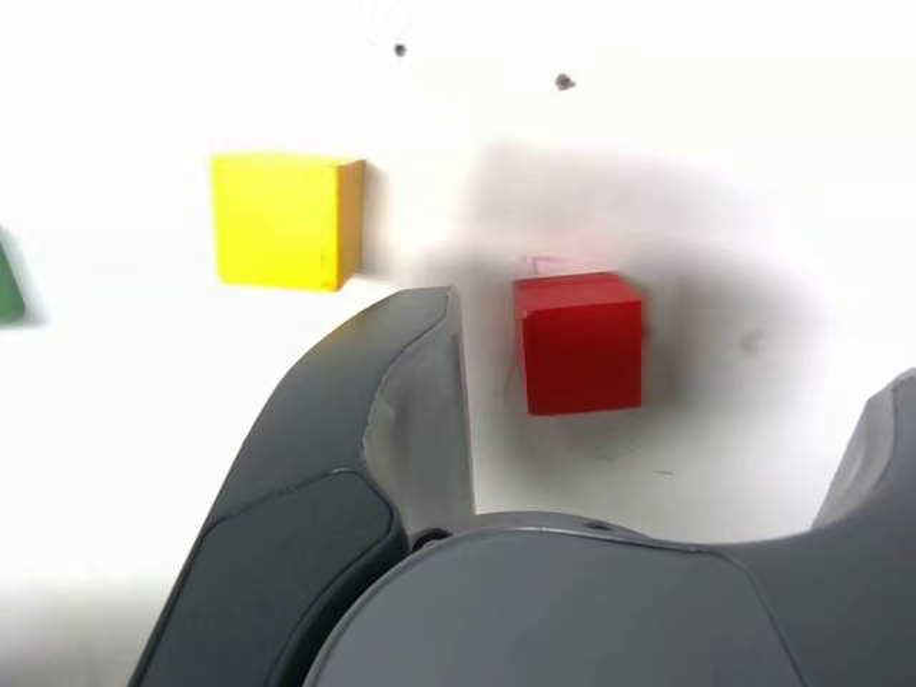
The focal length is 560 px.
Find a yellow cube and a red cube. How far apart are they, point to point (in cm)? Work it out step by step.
Yellow cube: pixel (288, 211), depth ≈ 17.6 cm
Red cube: pixel (580, 321), depth ≈ 19.1 cm
Gap across the image ≈ 10.1 cm
Depth gap = 19.1 − 17.6 = 1.5 cm
Straight-line distance = √(gap across the image² + depth gap²) = √(10.1² + 1.5²) = 10.2 cm
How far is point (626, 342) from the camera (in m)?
0.194
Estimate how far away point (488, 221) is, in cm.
21.4
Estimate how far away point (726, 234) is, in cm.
21.3
